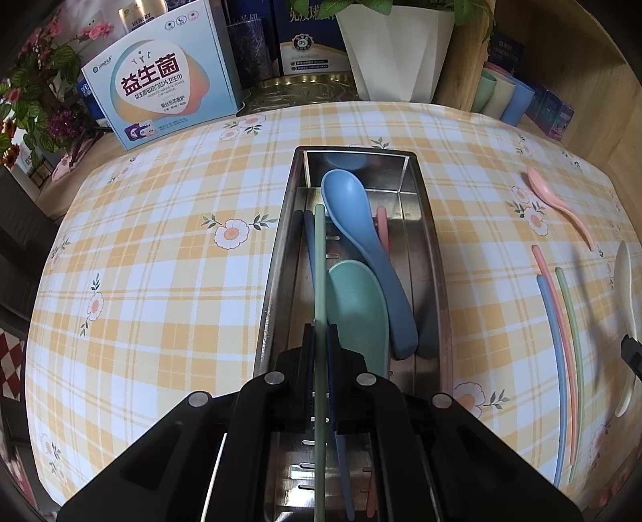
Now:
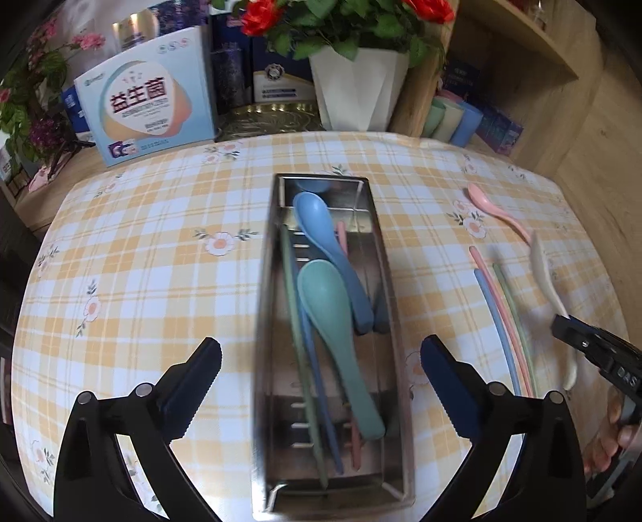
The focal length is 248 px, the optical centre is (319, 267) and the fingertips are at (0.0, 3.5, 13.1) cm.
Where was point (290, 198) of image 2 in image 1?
[318, 176]
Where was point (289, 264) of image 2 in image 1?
[312, 262]
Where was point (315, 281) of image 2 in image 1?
[344, 288]
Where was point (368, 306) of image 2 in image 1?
[411, 322]
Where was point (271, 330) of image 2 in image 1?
[283, 347]
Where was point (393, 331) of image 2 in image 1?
[442, 356]
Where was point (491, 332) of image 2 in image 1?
[549, 356]
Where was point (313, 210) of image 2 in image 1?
[346, 192]
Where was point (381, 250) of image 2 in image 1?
[434, 244]
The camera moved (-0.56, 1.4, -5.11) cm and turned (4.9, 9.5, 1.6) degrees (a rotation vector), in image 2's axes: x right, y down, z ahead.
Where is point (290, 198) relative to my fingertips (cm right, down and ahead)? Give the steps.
In image 1: (318, 176)
Lens distortion: small
With the camera's turn undone = (318, 176) rotated by (-4.9, -9.5, -1.6) degrees = (275, 199)
Disparity in x = 275 - 290 = -15 px
Pixels from centre = 275 - 319 = -44 px
Depth = (focal length · move right - pixels from centre · move ahead) / disparity = (248 · (-0.56) - (-44) · (-5.11)) / (-15) = (-138.88 - 224.84) / (-15) = -363.72 / (-15) = 24.2 cm
Right of the camera ≈ -2.9 cm
Down from the camera ≈ -7.0 cm
Offset = (right, down, depth) - fingertips = (-2.9, -7.0, 24.2) - (0.0, 3.5, 13.1) = (-2.9, -10.5, 11.1) cm
If I closed now, would that point be between the fingertips? no
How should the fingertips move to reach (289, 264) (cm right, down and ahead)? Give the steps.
In image 1: (312, 262)
Lens distortion: small
With the camera's turn undone = (312, 262) rotated by (-4.9, -9.5, -1.6) degrees = (270, 284)
Disparity in y = 284 - 264 = 20 px
Pixels from centre = 284 - 267 = 17 px
Depth = (focal length · move down - pixels from centre · move ahead) / disparity = (248 · 1.4 - 17 · (-5.11)) / 20 = (347.2 - (-86.87)) / 20 = 434.07 / 20 = 21.7 cm
Right of the camera = (x - centre x) · depth / focal length = (289 - 319) · 21.7 / 248 = -2.6 cm
Down from the camera = (y - centre y) · depth / focal length = (264 - 267) · 21.7 / 248 = -0.3 cm
Offset = (right, down, depth) - fingertips = (-2.6, -0.3, 21.7) - (0.0, 3.5, 13.1) = (-2.6, -3.8, 8.6) cm
If I closed now, would that point be between the fingertips? no
